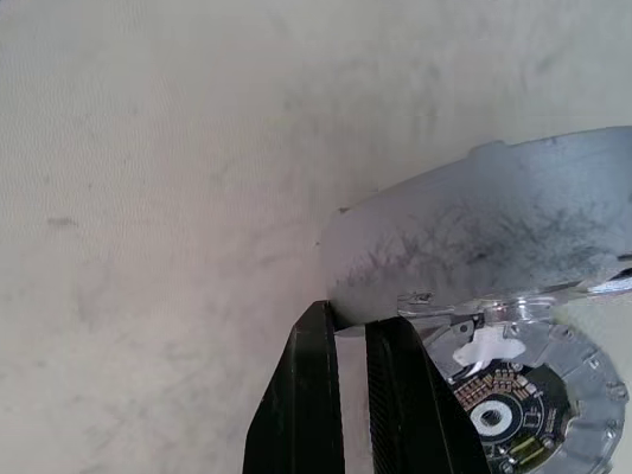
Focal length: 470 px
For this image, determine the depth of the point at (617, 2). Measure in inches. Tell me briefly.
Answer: Along the camera's viewing axis, the point at (617, 2) is 6.2 inches out.
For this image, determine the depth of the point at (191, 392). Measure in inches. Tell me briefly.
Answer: Along the camera's viewing axis, the point at (191, 392) is 5.8 inches out.
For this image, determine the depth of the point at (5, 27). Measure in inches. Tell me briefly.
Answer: Along the camera's viewing axis, the point at (5, 27) is 5.0 inches out.
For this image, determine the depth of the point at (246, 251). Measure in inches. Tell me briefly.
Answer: Along the camera's viewing axis, the point at (246, 251) is 5.8 inches out.
